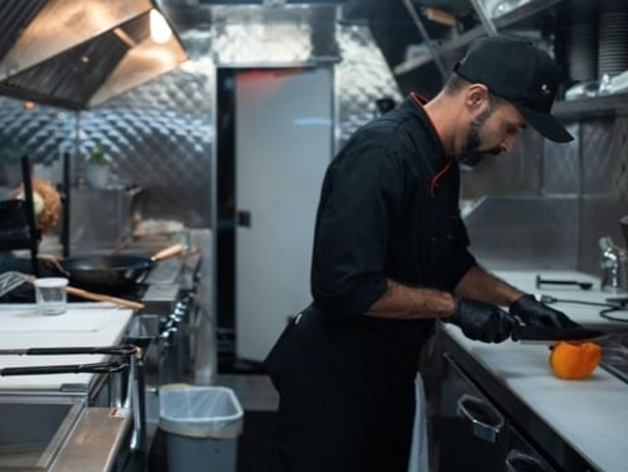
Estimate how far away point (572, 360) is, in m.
1.762
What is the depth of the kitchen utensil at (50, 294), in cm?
223.0
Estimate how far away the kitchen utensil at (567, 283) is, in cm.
282.0
